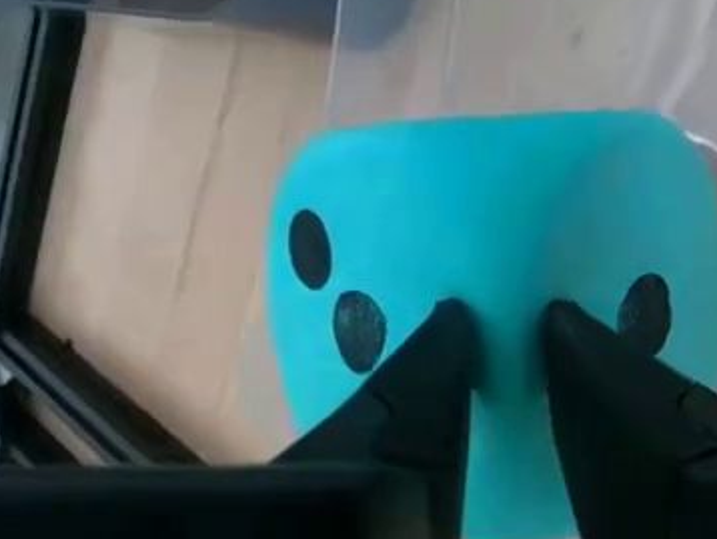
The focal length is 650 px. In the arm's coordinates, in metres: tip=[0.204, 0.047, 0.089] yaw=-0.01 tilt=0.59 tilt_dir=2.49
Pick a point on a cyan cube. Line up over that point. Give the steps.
Cyan cube: at (495, 283)
Spot straight below the gripper: (502, 321)
Gap right in the image ≈ 0.004 m
Gap up in the image ≈ 0.008 m
Image right, in the arm's axes = (cos(yaw), sin(yaw)) = (cos(-0.01), sin(-0.01)) = (1.000, -0.010)
Image up, in the arm's axes = (-sin(yaw), cos(yaw)) = (0.010, 1.000)
Move = gap right × image right + gap up × image up = 0.004 × (1.000, -0.010) + 0.008 × (0.010, 1.000) = (0.004, 0.008) m
New position = tip + move = (0.204, 0.047) + (0.004, 0.008) = (0.208, 0.055) m
Length of the move = √(0.004² + 0.008²) = 0.009 m
Lined up before moving (within 0.02 m)? 0.009 < 0.02, so yes
